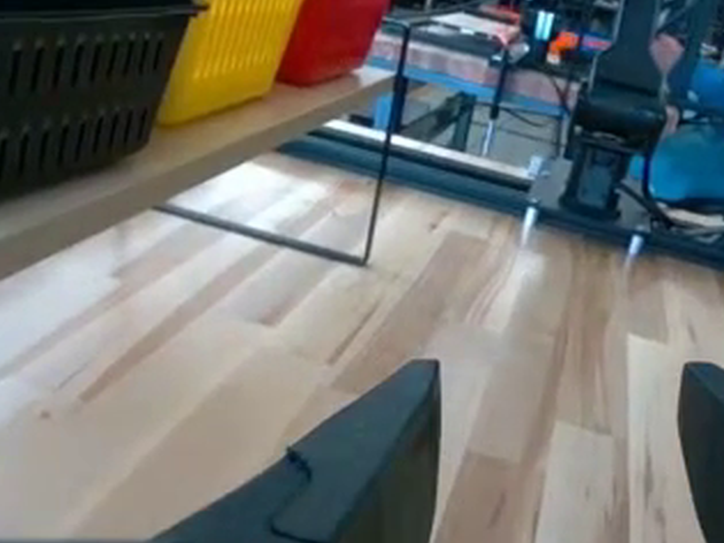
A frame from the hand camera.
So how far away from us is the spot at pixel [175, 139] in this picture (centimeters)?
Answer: 30.1 centimeters
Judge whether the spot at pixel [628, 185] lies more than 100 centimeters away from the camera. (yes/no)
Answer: No
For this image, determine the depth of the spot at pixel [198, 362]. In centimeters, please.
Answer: 43.0 centimeters
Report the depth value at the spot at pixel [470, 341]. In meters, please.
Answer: 0.489 meters
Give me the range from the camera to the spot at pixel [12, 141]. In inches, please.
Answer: 8.3 inches
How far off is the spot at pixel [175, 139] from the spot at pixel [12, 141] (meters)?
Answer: 0.094 meters
